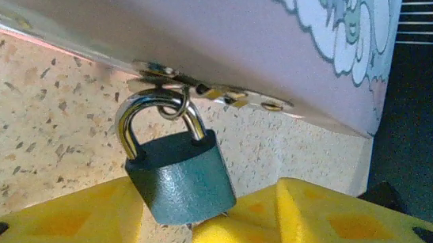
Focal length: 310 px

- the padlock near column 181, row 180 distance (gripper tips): 1.7 cm
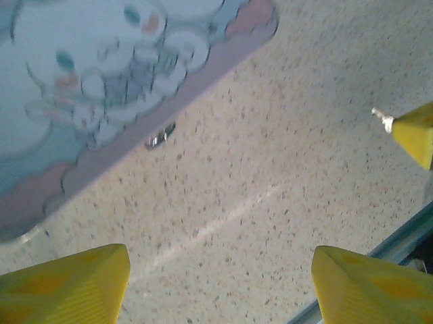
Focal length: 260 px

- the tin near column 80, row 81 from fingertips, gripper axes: 5.9 cm to the left, then 5.3 cm up, then 4.5 cm forward
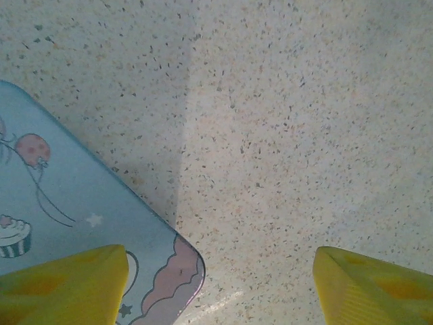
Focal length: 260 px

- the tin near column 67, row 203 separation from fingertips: 6.6 cm
